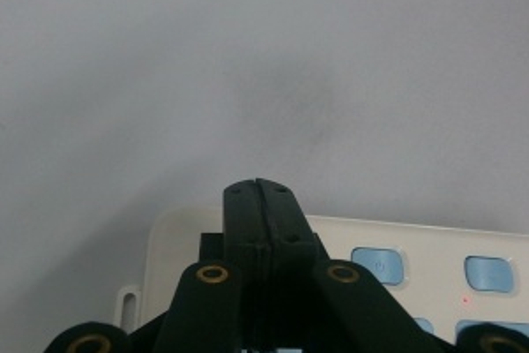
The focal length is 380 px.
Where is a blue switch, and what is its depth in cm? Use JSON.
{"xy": [489, 277], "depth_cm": 13.1}
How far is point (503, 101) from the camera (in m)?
0.197
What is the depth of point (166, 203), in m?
0.152
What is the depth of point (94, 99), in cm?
16.1
